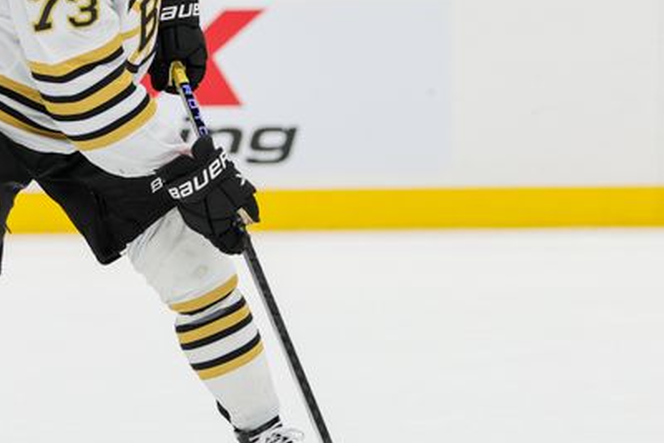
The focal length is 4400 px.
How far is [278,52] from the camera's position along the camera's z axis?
14399 mm

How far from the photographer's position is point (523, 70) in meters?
14.5

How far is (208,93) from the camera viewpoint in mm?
14294

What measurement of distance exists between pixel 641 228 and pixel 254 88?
1.35 meters

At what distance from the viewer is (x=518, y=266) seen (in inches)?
501

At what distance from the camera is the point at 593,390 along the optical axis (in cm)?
910

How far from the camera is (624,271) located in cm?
1253

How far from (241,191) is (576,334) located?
3954 mm

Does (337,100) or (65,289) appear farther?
(337,100)

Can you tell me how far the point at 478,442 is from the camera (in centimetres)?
810

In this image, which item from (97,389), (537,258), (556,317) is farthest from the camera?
(537,258)

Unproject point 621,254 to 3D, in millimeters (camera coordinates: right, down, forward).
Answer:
(867, 99, 13200)

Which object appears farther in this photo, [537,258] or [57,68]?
[537,258]

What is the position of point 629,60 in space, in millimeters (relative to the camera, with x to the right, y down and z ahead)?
(984, -532, 14552)

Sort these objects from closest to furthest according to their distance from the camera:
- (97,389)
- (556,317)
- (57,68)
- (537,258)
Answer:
(57,68) → (97,389) → (556,317) → (537,258)

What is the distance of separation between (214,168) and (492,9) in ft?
26.3

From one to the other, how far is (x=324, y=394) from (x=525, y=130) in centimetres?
549

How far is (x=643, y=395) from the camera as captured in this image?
899 cm

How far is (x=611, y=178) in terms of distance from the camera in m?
14.5

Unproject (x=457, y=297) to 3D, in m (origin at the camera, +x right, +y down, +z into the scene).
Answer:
(0.33, 0.20, 11.61)

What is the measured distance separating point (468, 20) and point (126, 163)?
7.97 m

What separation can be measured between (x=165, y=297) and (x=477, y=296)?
183 inches

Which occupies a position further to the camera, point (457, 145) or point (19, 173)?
point (457, 145)
